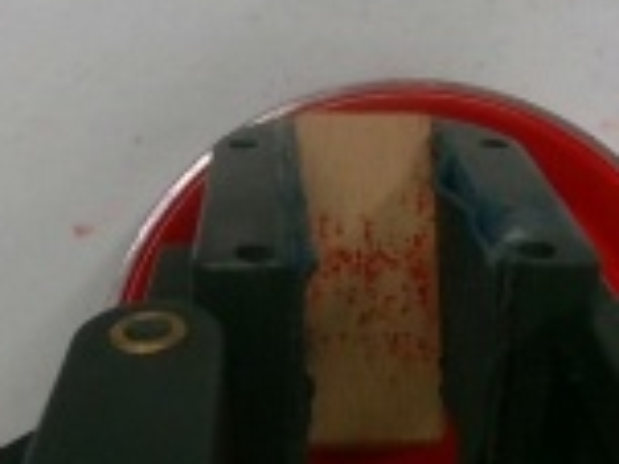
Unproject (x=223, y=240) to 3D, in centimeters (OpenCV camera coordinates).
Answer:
(-0.8, 0.1, 8.6)

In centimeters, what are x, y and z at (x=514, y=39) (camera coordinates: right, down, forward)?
(3.1, -2.9, 13.6)

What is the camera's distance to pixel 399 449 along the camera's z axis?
100mm

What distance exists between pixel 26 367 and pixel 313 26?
0.07 m

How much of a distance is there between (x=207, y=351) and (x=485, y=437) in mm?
30

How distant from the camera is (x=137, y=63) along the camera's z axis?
5.52 inches

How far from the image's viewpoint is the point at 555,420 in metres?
0.09

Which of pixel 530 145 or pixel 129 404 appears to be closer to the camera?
pixel 129 404

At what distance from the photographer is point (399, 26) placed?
13.8 centimetres

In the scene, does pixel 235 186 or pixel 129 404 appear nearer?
pixel 129 404

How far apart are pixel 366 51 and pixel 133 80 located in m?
0.04

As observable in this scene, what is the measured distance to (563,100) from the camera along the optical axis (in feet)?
0.43

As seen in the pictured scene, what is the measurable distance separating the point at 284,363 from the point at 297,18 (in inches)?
2.86

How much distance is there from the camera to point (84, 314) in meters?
0.13

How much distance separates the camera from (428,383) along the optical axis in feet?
0.33

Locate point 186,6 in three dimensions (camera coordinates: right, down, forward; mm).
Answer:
(-19, -36, 142)

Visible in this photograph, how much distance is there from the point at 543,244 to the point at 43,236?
0.08m

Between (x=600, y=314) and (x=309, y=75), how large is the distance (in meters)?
0.07

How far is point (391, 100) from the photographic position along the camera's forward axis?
0.11 metres

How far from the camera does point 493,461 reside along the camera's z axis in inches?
3.42
